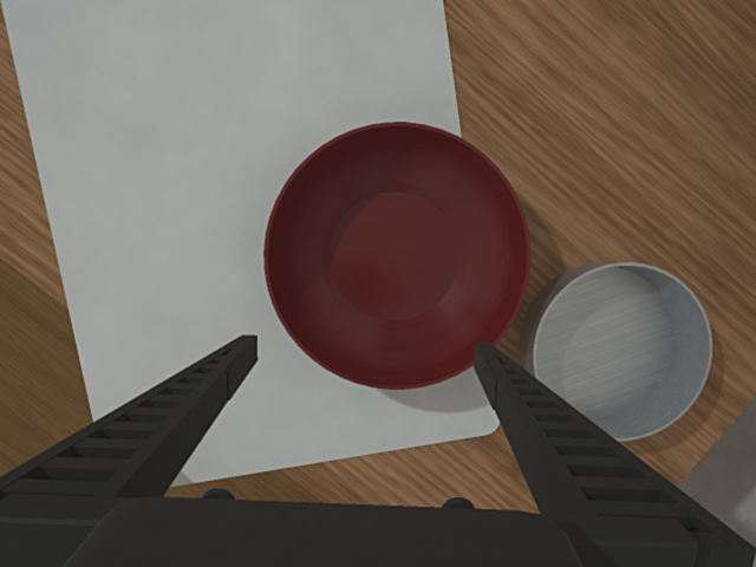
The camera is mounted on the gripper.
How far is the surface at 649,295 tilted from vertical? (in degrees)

90

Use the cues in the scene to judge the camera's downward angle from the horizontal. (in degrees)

84

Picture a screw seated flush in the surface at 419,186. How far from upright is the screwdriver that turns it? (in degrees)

38

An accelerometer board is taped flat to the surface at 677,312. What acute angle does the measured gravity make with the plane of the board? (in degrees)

4

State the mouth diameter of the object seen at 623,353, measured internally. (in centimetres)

11

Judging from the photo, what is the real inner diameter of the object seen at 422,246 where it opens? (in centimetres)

16

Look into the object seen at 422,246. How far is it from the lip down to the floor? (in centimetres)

4

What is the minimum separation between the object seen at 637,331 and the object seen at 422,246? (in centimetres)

2

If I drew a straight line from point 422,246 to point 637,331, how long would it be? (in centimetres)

17

